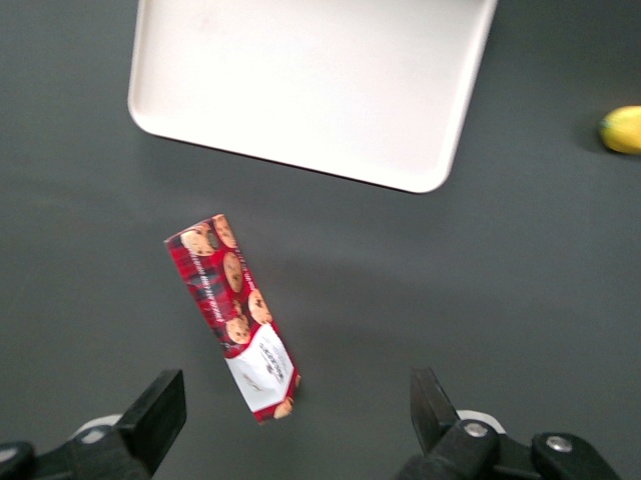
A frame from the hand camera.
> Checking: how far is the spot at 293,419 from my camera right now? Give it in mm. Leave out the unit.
530
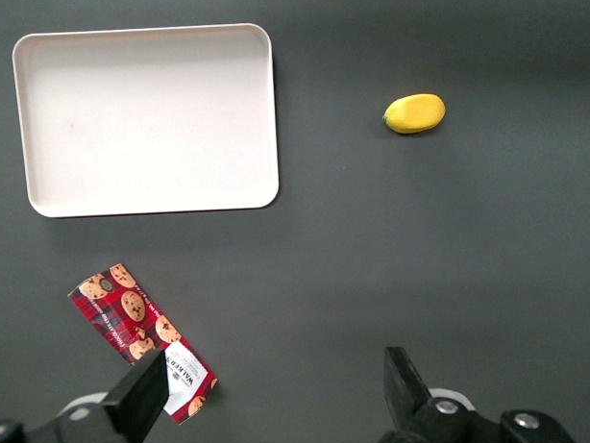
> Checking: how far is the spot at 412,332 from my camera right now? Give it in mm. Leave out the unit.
581
